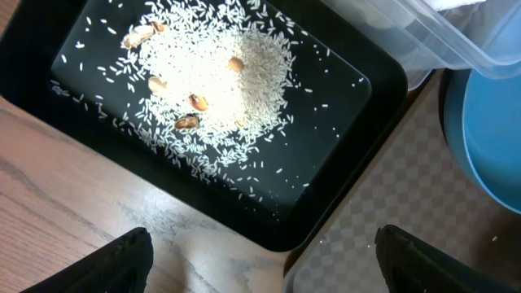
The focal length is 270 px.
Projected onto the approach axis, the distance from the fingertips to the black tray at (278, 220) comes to 132 mm.
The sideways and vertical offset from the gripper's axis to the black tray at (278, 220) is 16 mm right and 108 mm down.
